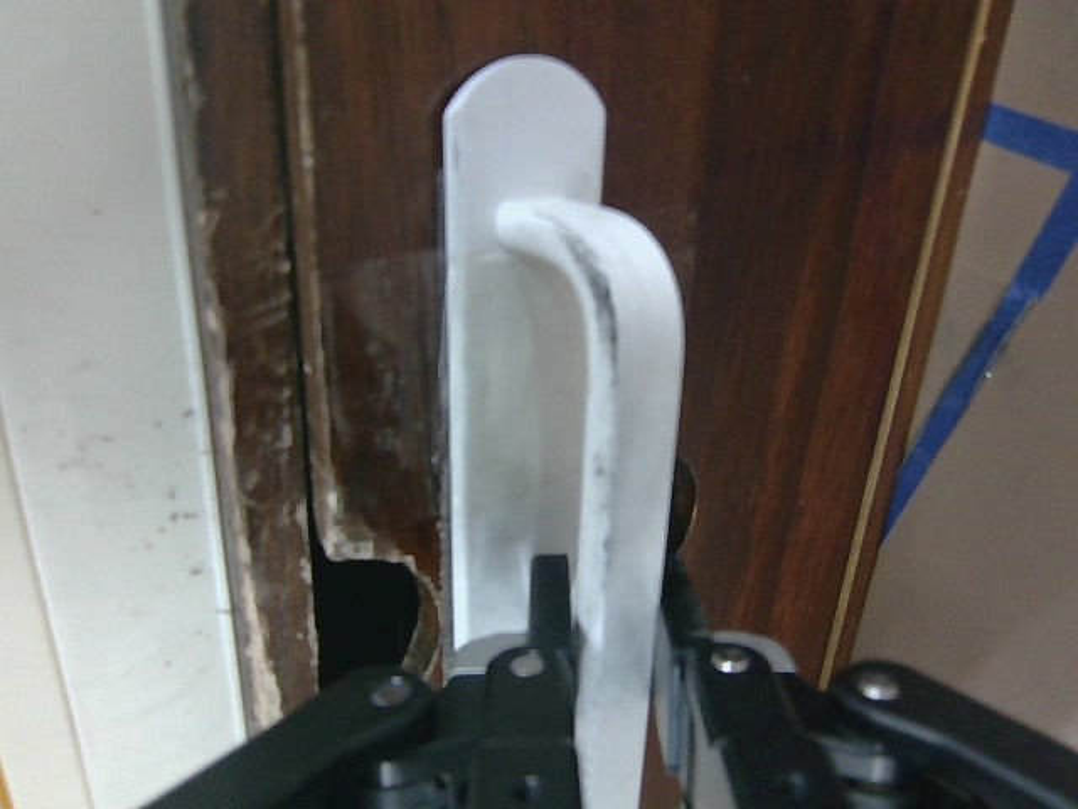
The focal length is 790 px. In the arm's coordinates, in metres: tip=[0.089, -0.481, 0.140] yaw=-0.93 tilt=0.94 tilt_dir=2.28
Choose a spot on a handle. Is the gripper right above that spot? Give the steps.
Handle: pixel (625, 422)
Where the gripper would land: (971, 456)
Gap right in the image ≈ 0.024 m, after correcting for the viewing angle (in raw pixels, the point is left of the landing spot)
Gap up in the image ≈ 0.044 m
Image right, in the arm's axes = (cos(yaw), sin(yaw)) = (cos(-0.93), sin(-0.93)) = (0.598, -0.802)
Image up, in the arm's axes = (-sin(yaw), cos(yaw)) = (0.802, 0.598)
Move = gap right × image right + gap up × image up = 0.024 × (0.598, -0.802) + 0.044 × (0.802, 0.598) = (0.050, 0.007) m
Goal = tip + move = (0.089, -0.481) + (0.050, 0.007) = (0.139, -0.474) m
Distance to move = √(0.050² + 0.007²) = 0.050 m
Lined up (within 0.02 m)? 0.050 ≥ 0.02, so no
